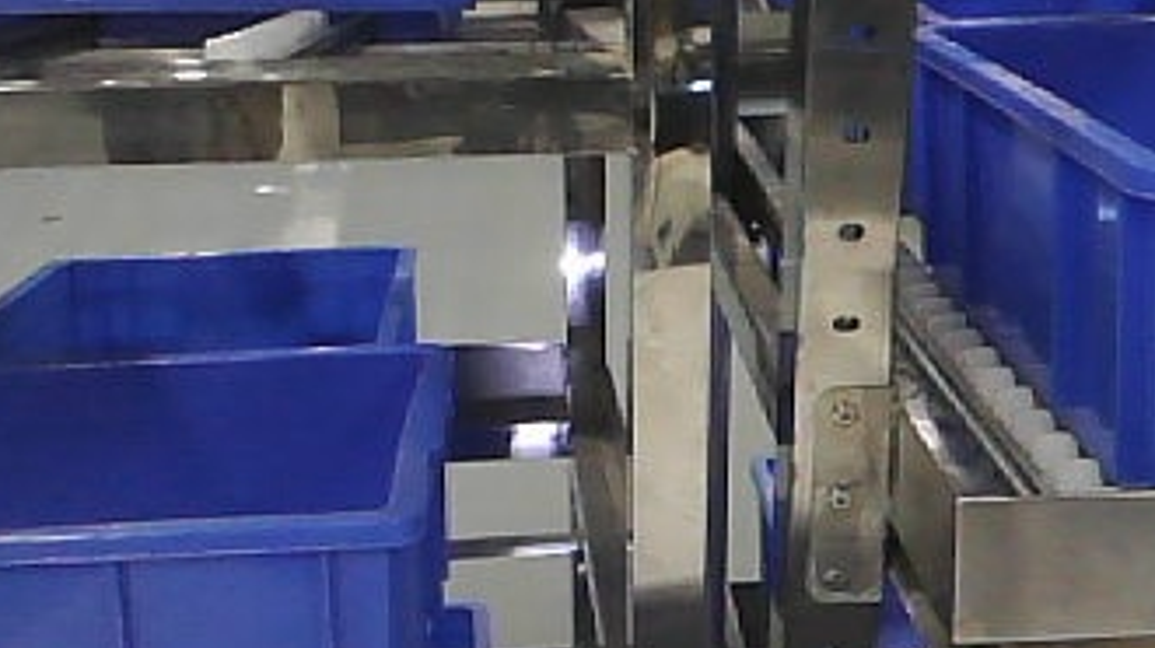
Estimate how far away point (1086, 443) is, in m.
0.858
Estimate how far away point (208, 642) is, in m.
0.857
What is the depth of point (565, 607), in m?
2.183
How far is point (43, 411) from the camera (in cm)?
115.4
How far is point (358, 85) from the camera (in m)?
0.758
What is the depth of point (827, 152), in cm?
81.0
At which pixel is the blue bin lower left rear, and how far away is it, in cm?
(187, 302), 156.5 cm
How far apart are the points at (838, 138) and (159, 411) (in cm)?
56.4
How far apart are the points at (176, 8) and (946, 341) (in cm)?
54.8
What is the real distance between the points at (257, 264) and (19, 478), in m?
0.465
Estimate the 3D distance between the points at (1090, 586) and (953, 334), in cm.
33.8
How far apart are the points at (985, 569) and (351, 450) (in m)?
0.547
